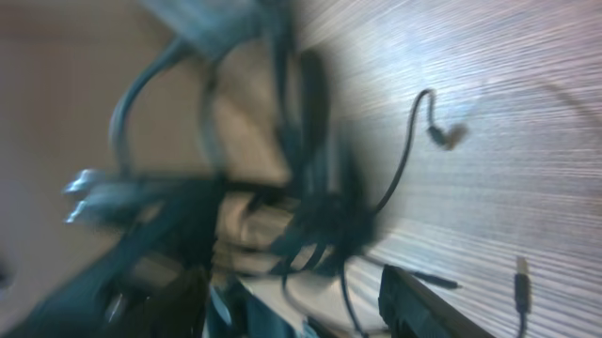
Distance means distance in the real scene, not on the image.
### Work out how far the spot at (x=498, y=281) is from the spot at (x=219, y=88).
66.9 cm

### Report the depth value at the spot at (x=249, y=91).
61.4 cm

### Looking at this photo, what's the depth of the spot at (x=183, y=156)?
80.9 cm

### Camera-to-spot at (x=498, y=281) range?
27.1 cm

### Which one is closer to the lens, the spot at (x=147, y=119) or the spot at (x=254, y=139), in this image?
the spot at (x=254, y=139)

### closer one? the spot at (x=219, y=88) / the spot at (x=324, y=175)
the spot at (x=324, y=175)

### What is the direct line distance between the spot at (x=249, y=91) and the spot at (x=324, y=175)?
27.1 cm

